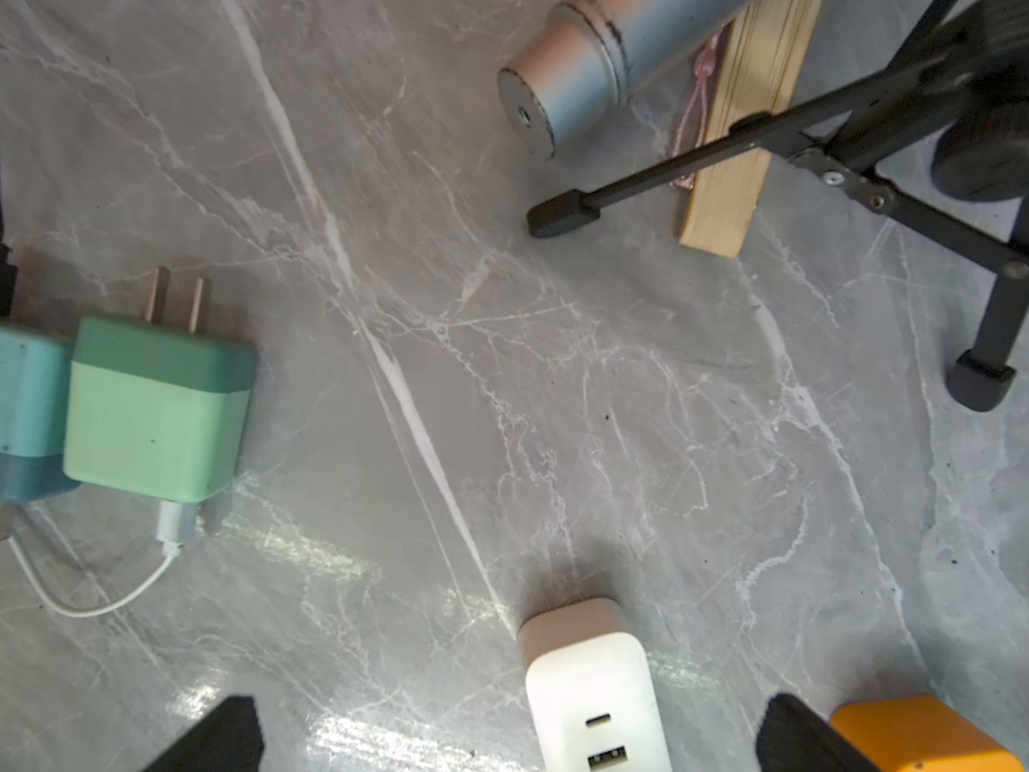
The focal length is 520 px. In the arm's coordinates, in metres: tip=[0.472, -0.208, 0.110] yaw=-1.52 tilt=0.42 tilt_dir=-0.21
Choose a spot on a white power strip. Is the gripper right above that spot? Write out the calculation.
White power strip: at (598, 745)
Spot straight below the gripper: (485, 561)
Offset right in the picture ≈ 0.035 m
Offset up in the picture ≈ -0.050 m
Picture right, in the arm's axes = (cos(yaw), sin(yaw)) = (cos(-1.52), sin(-1.52)) = (0.051, -0.999)
Picture up, in the arm's axes = (-sin(yaw), cos(yaw)) = (0.999, 0.051)
Move = offset right × picture right + offset up × picture up = 0.035 × (0.051, -0.999) + (-0.050) × (0.999, 0.051) = (-0.048, -0.038) m
New position = tip + move = (0.472, -0.208) + (-0.048, -0.038) = (0.424, -0.246) m
Distance to move = √((-0.048)² + (-0.038)²) = 0.061 m
Lined up (within 0.02 m)? 0.061 ≥ 0.02, so no
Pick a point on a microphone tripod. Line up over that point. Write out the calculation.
Microphone tripod: at (995, 153)
Spot straight below the gripper: (485, 561)
Offset right in the picture ≈ 0.098 m
Offset up in the picture ≈ 0.100 m
Picture right, in the arm's axes = (cos(yaw), sin(yaw)) = (cos(-1.52), sin(-1.52)) = (0.051, -0.999)
Picture up, in the arm's axes = (-sin(yaw), cos(yaw)) = (0.999, 0.051)
Move = offset right × picture right + offset up × picture up = 0.098 × (0.051, -0.999) + 0.100 × (0.999, 0.051) = (0.105, -0.093) m
New position = tip + move = (0.472, -0.208) + (0.105, -0.093) = (0.577, -0.301) m
Distance to move = √(0.105² + (-0.093)²) = 0.140 m
Already lined up (within 0.02 m)? 0.140 ≥ 0.02, so no
